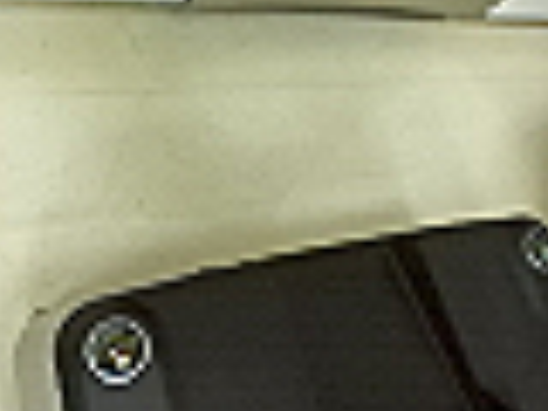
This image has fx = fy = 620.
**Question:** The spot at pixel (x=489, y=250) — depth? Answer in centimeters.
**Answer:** Around 76.3 cm

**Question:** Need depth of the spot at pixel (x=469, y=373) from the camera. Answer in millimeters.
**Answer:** Around 675 mm

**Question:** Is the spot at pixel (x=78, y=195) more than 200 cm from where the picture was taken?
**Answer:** No

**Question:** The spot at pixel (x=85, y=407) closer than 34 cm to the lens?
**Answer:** No

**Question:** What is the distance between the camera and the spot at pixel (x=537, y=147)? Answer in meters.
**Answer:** Around 1.304 m

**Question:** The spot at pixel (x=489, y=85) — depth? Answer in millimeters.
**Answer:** Around 1305 mm

